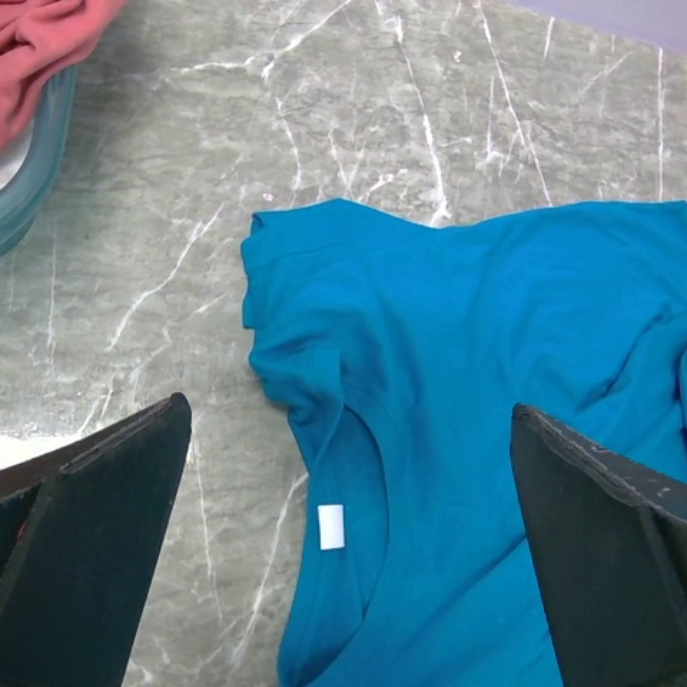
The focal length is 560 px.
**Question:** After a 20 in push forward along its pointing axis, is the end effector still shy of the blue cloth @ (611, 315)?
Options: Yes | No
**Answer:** No

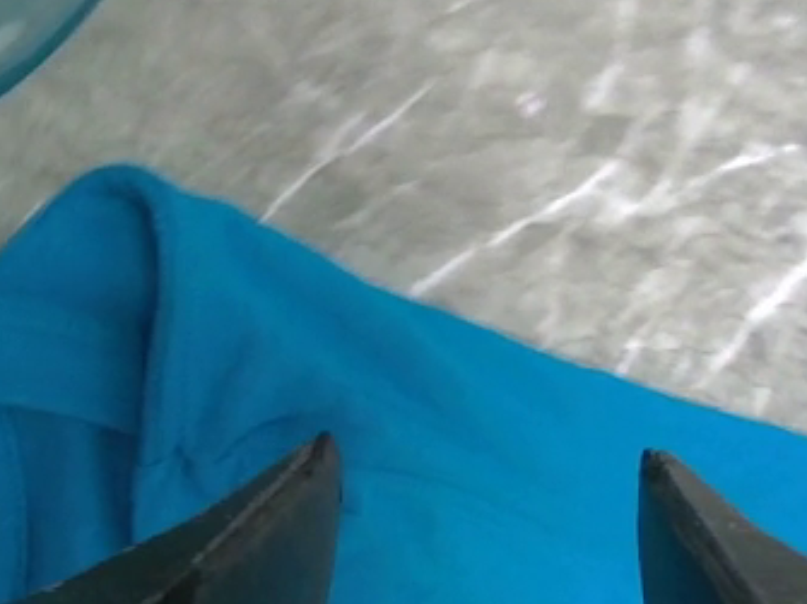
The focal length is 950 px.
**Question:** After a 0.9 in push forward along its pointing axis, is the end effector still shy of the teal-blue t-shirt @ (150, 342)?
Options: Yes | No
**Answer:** Yes

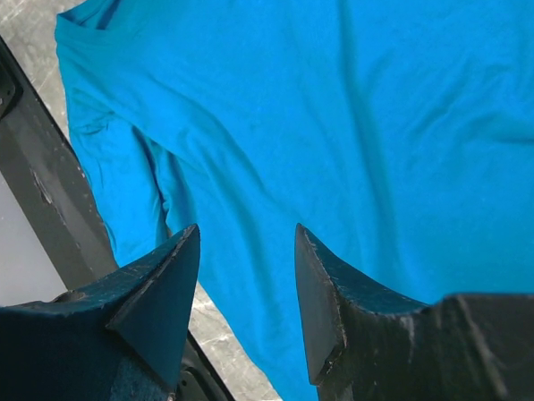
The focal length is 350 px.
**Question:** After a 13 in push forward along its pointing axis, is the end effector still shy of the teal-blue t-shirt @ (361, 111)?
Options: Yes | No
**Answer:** No

